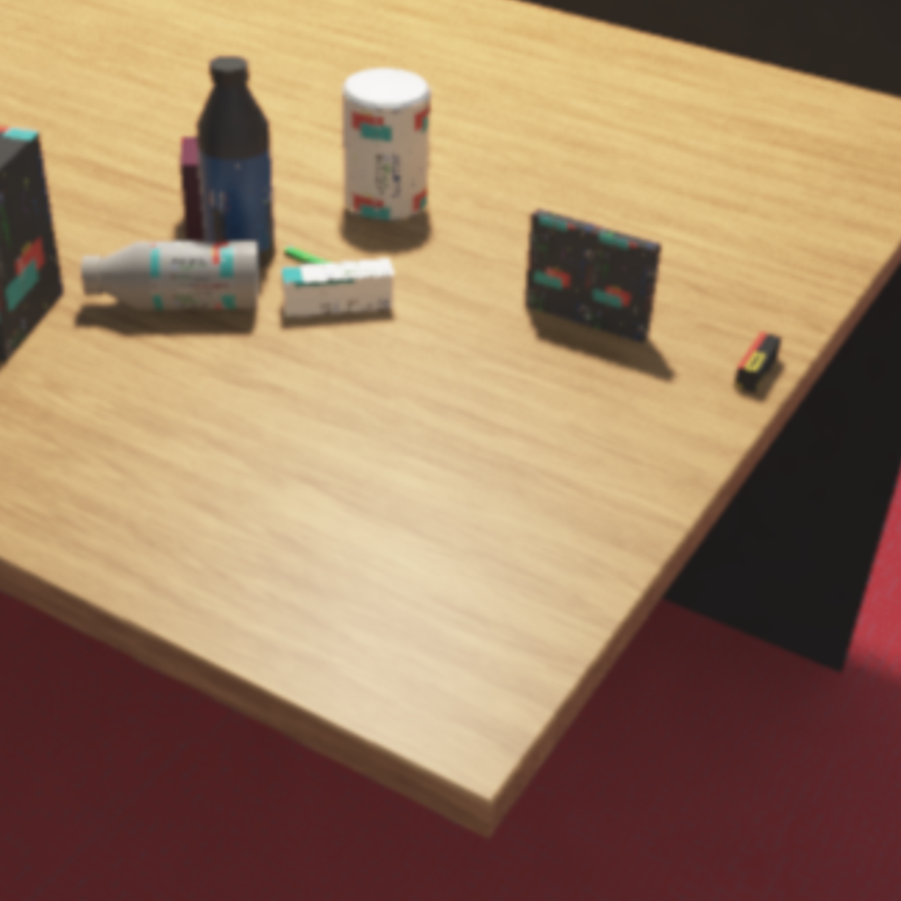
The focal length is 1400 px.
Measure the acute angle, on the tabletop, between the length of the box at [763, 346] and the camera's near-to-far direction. 27 degrees.
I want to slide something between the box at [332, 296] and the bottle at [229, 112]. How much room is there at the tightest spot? 55mm.
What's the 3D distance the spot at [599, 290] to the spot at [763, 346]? 131mm.
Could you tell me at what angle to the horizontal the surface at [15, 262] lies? 90 degrees.
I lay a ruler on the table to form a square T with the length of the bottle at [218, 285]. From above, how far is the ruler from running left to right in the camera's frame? 84 degrees.
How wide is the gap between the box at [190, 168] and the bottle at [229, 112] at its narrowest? 8mm.
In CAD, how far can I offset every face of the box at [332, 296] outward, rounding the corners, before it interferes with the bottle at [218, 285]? 18mm.
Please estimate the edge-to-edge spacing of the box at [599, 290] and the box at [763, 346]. 79mm.
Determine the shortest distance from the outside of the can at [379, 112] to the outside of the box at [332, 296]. 115mm.
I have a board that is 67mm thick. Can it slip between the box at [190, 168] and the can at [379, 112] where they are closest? Yes.
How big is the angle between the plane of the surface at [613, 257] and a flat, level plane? 90 degrees.
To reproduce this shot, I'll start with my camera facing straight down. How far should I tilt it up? 53 degrees.
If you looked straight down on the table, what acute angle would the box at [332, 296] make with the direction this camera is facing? 77 degrees.
